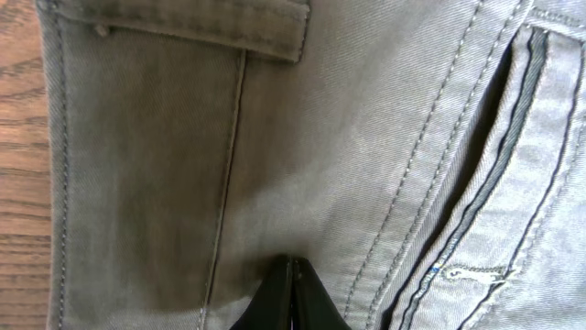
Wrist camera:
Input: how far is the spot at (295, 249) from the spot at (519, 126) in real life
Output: Approximately 3.1 in
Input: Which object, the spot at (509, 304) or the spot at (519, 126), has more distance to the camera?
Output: The spot at (509, 304)
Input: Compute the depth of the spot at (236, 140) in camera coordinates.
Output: Approximately 3.3 in
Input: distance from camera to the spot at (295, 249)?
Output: Approximately 3.8 in
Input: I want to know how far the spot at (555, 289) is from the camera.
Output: Approximately 4.4 in
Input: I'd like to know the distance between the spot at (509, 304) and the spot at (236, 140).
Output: Approximately 4.7 in
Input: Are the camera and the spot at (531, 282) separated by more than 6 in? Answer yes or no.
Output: No
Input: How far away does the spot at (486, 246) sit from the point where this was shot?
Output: Approximately 4.0 in
